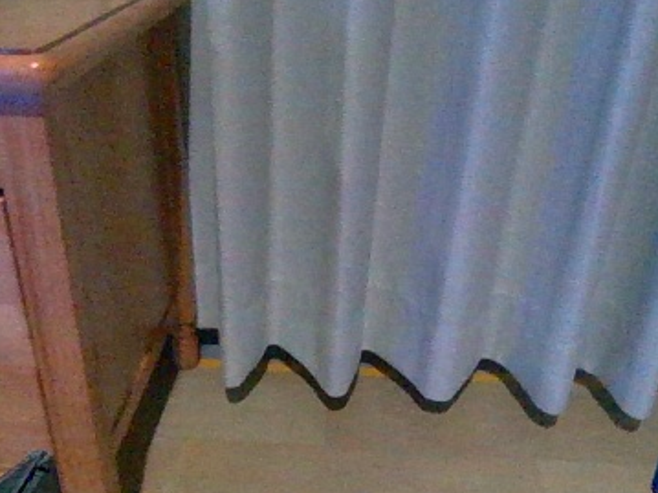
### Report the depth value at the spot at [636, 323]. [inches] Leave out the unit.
33.6

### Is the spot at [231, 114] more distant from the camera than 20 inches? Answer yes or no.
yes

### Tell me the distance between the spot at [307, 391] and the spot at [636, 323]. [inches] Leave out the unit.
16.7

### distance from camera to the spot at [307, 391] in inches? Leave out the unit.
39.0

